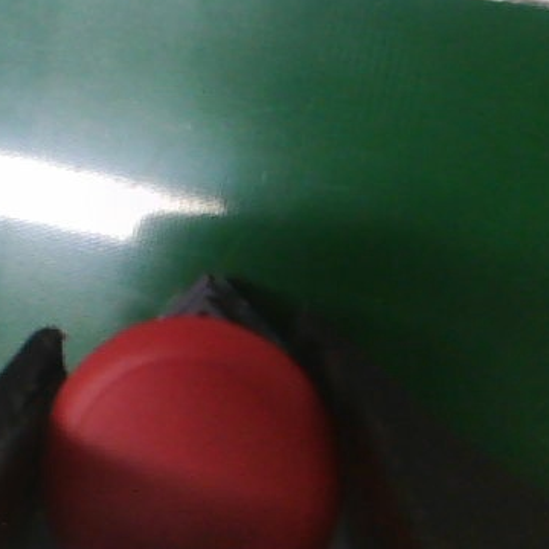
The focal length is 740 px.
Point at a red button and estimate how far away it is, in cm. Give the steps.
Location: (189, 443)
Endpoints: (48, 438), (331, 438)
Apparent size = 331 - 48 = 283 px
Physical size ~ 3.4 cm
Distance from the camera = focal length * physical size / apparent size = 740 * 3.4 / 283 = 8.9 cm
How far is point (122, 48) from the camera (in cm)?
17.2
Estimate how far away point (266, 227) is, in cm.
16.7
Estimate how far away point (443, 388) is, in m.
0.161
